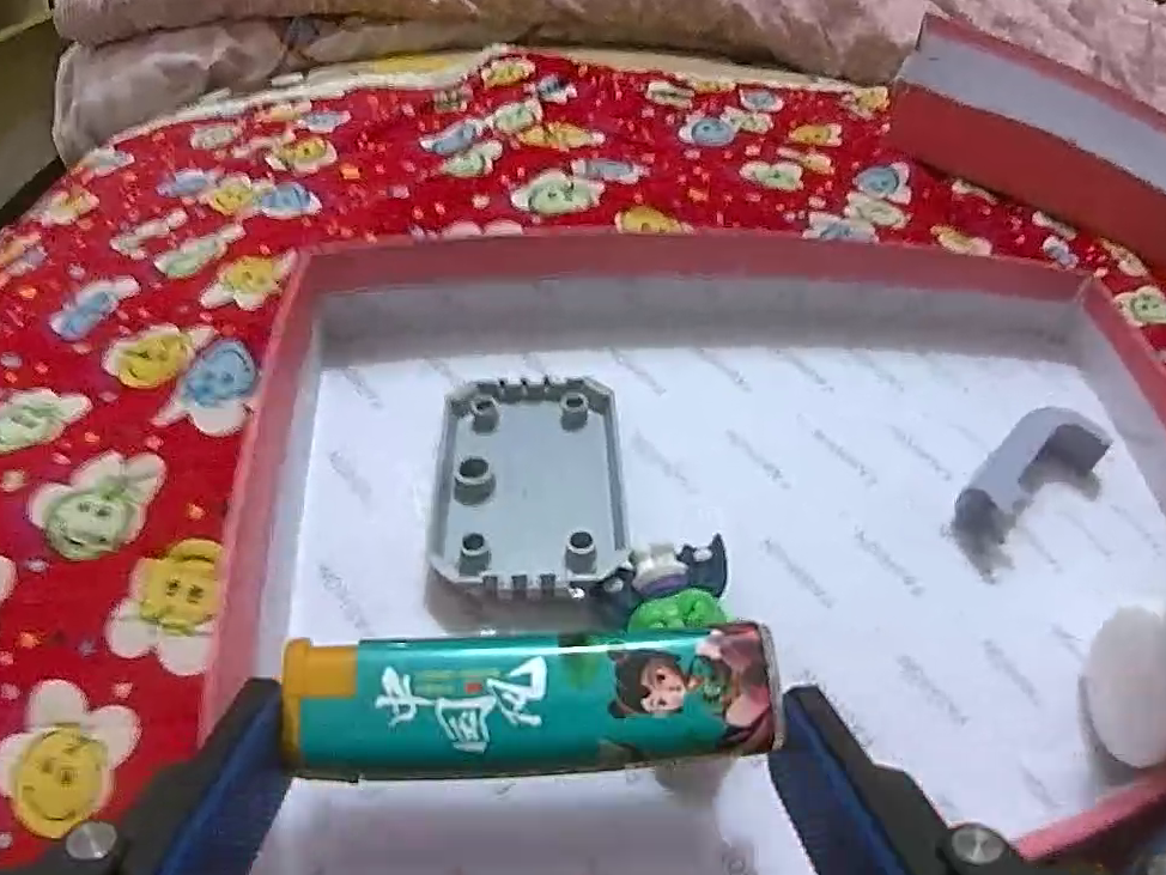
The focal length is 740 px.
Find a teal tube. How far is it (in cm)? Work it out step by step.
Location: (489, 703)
Edges: (528, 635), (533, 774)
Apparent span = √((533 − 528)² + (774 − 635)²) = 139 px
True span ≈ 2.2 cm
Distance = focal length × true span ÷ apparent span = 740 × 2.2 ÷ 139 = 11.7 cm
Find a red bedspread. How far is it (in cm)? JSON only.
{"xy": [23, 503], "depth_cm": 17.7}
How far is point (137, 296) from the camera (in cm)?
25.8
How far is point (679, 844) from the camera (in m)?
0.135
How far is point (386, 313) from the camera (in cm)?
21.0
